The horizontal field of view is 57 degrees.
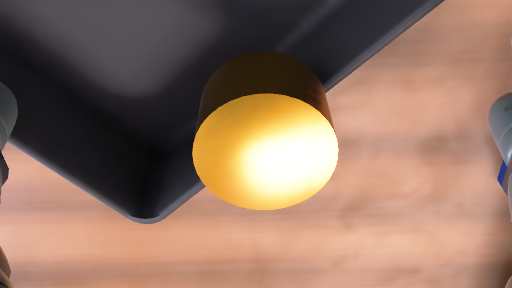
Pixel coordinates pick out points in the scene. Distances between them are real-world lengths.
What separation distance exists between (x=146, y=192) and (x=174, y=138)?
0.029 m

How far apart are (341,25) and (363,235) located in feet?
0.419

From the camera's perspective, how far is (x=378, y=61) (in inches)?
7.42

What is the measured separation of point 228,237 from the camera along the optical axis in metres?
0.247

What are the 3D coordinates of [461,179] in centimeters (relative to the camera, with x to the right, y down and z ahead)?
(9.9, 1.7, 22.5)

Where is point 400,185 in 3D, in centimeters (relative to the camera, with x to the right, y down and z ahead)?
(7.0, 2.0, 22.7)

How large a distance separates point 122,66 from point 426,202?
0.519 ft

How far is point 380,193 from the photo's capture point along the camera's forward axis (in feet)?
0.754

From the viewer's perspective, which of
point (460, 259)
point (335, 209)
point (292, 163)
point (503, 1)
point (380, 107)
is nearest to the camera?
point (292, 163)

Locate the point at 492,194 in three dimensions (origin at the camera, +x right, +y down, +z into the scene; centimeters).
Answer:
(11.7, 2.5, 23.1)

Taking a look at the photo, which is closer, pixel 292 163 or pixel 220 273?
pixel 292 163

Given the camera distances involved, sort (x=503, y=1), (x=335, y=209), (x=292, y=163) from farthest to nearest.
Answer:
(x=335, y=209), (x=503, y=1), (x=292, y=163)

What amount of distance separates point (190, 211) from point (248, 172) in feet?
0.375

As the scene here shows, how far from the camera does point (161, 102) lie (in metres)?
0.195

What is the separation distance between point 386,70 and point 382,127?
0.028 meters

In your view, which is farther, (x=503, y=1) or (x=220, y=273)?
(x=220, y=273)

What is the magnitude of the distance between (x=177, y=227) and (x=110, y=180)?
0.073m

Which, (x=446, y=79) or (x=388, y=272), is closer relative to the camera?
(x=446, y=79)

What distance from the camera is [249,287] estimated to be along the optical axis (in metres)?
0.272

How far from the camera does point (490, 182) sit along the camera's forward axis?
22.6 cm

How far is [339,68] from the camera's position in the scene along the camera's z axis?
0.466 feet

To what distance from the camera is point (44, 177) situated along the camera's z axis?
8.76 inches

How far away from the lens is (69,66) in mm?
185
